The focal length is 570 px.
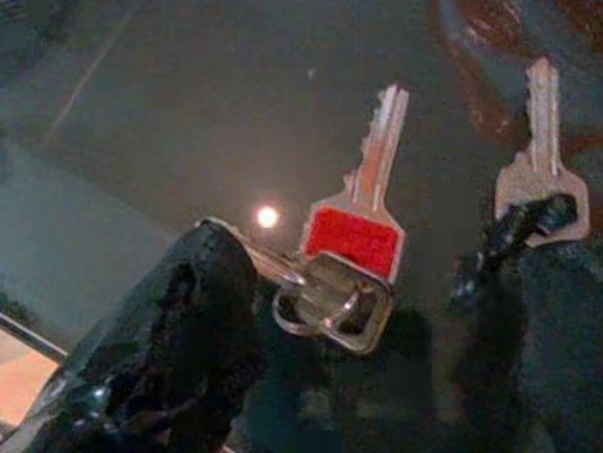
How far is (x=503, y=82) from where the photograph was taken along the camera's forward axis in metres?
0.142

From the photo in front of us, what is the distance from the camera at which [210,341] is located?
3.24 inches

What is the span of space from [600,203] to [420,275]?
1.82 inches

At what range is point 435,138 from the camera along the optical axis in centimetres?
13.8

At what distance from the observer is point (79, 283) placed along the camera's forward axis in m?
0.141

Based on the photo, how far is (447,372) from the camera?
0.390 ft

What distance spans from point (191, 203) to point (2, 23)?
0.082 meters

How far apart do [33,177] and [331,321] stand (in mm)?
92

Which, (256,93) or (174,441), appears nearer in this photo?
(174,441)

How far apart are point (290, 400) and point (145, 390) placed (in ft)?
0.196

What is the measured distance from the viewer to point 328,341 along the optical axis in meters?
0.122

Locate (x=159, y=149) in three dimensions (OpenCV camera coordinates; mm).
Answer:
(-37, -20, 149)

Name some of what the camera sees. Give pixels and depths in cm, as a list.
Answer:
- keys (356, 248): 12.3 cm

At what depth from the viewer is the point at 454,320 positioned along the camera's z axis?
12.1 cm

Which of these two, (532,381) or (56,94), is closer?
(532,381)

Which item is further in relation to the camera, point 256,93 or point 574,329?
point 256,93

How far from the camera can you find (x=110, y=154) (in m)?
0.151

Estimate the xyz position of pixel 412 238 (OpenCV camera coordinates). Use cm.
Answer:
(2.5, 0.3, 12.8)
